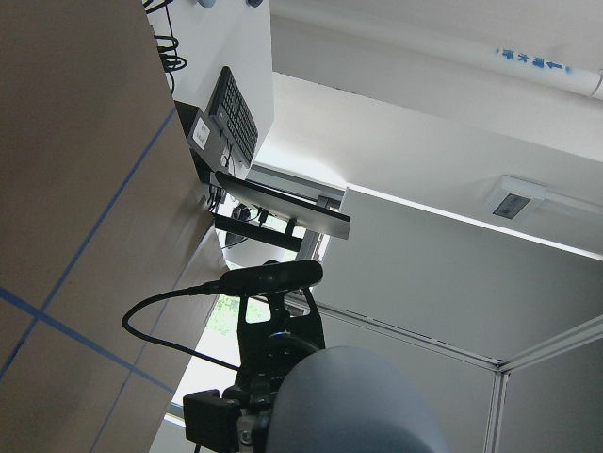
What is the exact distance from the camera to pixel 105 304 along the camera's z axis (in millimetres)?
754

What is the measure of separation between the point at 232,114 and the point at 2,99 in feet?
2.78

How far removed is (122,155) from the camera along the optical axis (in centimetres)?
66.1

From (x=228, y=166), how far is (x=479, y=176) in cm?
174.5

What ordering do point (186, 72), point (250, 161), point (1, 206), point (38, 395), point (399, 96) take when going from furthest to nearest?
point (399, 96), point (250, 161), point (186, 72), point (38, 395), point (1, 206)

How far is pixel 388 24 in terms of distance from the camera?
7.668 ft

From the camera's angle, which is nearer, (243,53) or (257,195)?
(257,195)

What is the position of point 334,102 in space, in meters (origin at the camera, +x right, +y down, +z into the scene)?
(0.180, -0.696, 2.420)

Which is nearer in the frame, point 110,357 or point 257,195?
point 110,357

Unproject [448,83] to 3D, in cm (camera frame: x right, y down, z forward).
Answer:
(77.9, -76.4, 231.0)

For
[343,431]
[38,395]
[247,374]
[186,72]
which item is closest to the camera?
[343,431]

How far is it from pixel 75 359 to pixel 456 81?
7.292ft

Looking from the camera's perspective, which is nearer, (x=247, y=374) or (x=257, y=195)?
(x=247, y=374)

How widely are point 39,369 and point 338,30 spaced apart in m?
2.27

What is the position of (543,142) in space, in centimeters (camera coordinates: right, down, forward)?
(120.7, -42.6, 218.1)

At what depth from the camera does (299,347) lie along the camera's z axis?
13.45 inches

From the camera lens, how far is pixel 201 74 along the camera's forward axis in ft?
3.39

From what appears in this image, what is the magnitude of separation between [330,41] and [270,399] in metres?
2.42

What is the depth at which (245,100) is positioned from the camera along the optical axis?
139.1 cm

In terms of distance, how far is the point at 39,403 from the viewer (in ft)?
2.14

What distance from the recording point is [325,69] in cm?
235.1

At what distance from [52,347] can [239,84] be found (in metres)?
0.91

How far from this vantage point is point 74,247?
62.3cm
